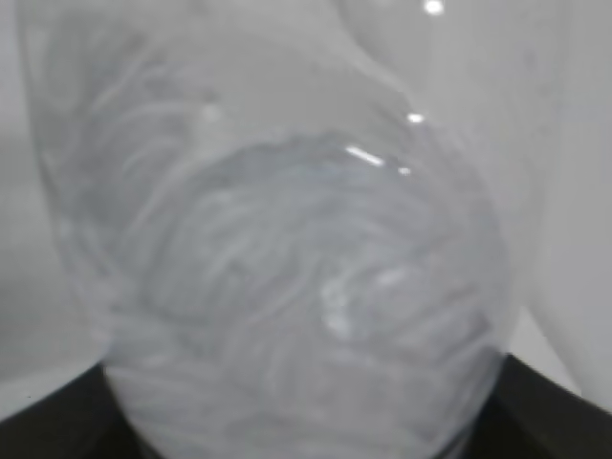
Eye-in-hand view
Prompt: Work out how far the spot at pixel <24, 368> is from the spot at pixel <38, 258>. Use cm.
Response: Just about 5.6 cm.

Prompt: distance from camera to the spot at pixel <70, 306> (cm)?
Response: I'd say 23.7 cm.

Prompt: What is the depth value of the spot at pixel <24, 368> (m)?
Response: It's roughly 0.213 m from the lens.

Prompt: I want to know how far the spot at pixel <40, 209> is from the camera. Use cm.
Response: 25.8 cm from the camera.

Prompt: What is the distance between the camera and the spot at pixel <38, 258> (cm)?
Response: The depth is 24.2 cm.

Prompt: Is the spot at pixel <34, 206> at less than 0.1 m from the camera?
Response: nope

